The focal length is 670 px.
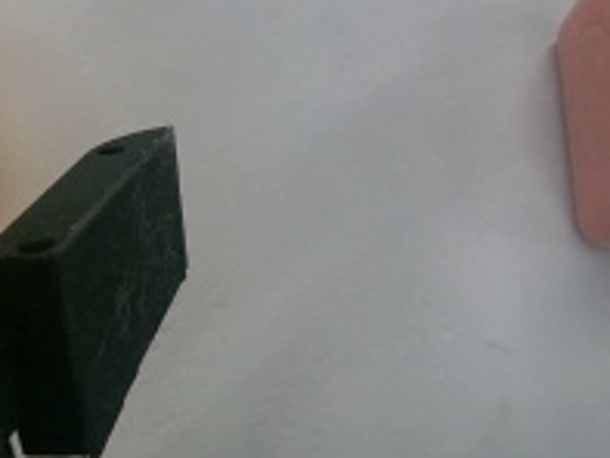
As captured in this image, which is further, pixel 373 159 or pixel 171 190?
pixel 373 159

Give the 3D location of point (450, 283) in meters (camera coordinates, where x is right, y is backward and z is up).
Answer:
(0.042, -0.191, -0.015)

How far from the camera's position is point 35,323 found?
7.7 centimetres

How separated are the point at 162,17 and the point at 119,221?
0.474ft

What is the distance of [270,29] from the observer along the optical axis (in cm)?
21.4

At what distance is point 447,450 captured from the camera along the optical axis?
0.18m

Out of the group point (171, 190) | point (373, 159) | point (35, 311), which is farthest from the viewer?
point (373, 159)

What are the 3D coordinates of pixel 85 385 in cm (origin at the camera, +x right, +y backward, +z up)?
(-2.5, -8.0, -1.8)

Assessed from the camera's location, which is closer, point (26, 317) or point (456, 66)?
point (26, 317)

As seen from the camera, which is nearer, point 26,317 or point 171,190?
point 26,317

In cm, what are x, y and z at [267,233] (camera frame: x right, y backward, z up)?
(-1.0, -19.4, -0.1)

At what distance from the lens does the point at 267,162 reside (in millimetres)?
200

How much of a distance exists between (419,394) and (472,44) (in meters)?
0.11

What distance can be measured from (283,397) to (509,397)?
61mm

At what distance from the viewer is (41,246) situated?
0.08 m

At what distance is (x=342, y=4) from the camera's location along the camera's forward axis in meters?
0.22

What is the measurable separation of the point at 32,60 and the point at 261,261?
0.308ft

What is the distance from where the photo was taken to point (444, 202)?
19.8 centimetres

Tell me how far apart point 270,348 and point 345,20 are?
107mm

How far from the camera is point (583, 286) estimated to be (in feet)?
0.62

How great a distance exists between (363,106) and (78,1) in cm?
9.6

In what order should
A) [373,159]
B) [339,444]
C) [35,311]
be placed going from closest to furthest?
[35,311], [339,444], [373,159]

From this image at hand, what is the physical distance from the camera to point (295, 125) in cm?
20.4
